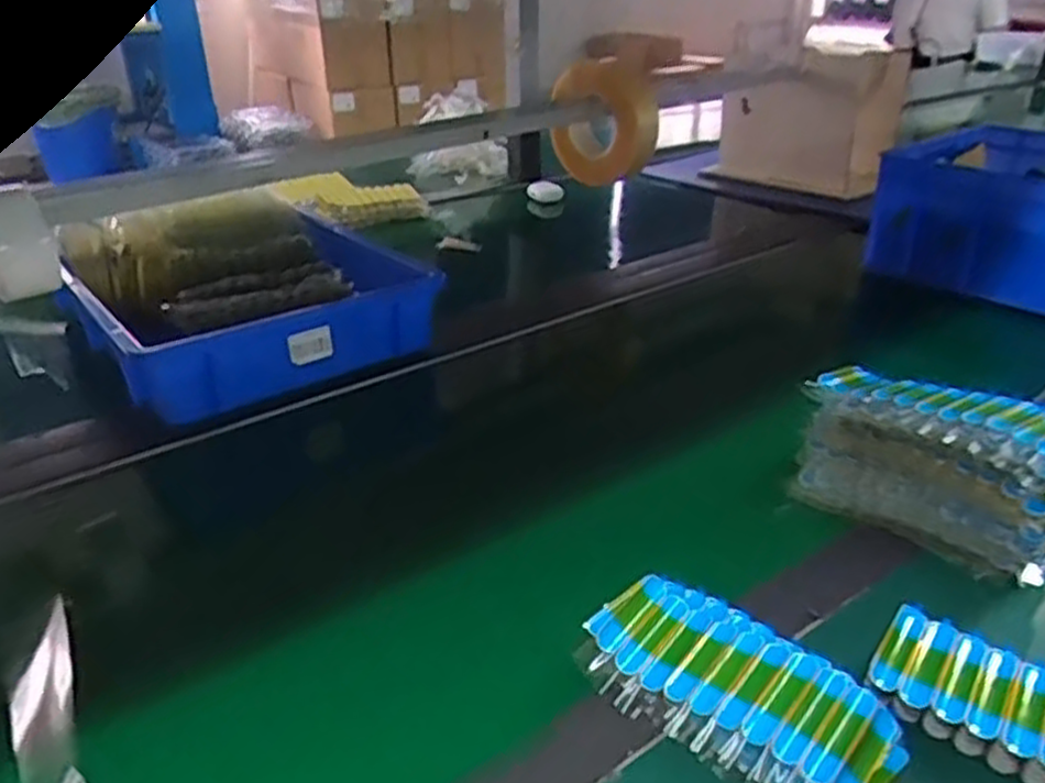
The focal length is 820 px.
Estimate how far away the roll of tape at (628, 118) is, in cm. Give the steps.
Edge pixels: (602, 59), (602, 186)
True size ≈ 16.7 cm
Size in pixels = 186 - 59 = 127 px
Distance from the camera = focal length * true size / size in pixels = 820 * 16.7 / 127 = 107.8 cm
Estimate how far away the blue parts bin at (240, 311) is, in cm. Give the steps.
Edge pixels: (88, 343), (438, 270)
True size ≈ 36.8 cm
Size in pixels = sqrt((438 - 88)^2 + (343 - 270)^2) = 358 px
Distance from the camera = focal length * true size / size in pixels = 820 * 36.8 / 358 = 84.3 cm
